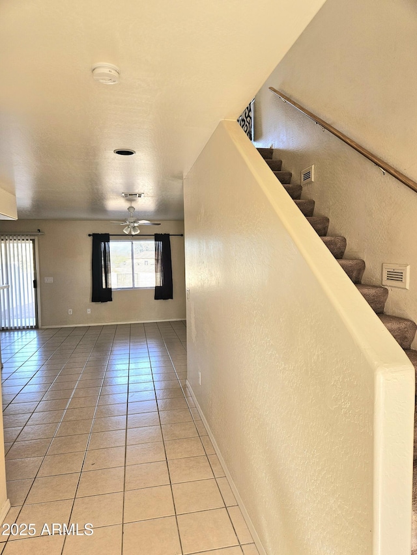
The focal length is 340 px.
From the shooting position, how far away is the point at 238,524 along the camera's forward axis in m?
1.92

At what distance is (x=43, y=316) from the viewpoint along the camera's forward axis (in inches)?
298

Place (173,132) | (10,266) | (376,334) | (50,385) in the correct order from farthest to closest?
(10,266) → (50,385) → (173,132) → (376,334)

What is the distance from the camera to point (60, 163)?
311cm

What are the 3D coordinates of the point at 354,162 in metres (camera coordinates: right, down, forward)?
(1.09, -0.86, 2.52)

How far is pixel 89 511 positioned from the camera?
204cm

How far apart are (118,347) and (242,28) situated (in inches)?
212

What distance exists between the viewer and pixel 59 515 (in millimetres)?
2014

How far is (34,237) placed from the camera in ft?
24.3

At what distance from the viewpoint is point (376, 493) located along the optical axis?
0.86 metres

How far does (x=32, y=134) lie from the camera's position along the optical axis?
237 centimetres

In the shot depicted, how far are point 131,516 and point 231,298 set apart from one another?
4.67 ft

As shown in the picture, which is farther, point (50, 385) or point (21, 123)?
point (50, 385)

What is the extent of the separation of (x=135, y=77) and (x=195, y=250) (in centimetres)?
182

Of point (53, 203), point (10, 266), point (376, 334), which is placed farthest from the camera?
point (10, 266)

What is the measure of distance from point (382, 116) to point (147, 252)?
639 centimetres

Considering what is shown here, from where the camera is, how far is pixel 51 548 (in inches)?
70.8

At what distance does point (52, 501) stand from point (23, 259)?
6.27m

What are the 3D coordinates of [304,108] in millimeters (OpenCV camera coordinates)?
(895, -1578, 3152)

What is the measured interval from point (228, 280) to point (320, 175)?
1468mm

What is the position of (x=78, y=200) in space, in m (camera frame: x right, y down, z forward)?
(-1.95, -1.15, 5.08)

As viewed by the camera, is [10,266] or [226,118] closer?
[226,118]

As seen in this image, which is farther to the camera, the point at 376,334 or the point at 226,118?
the point at 226,118
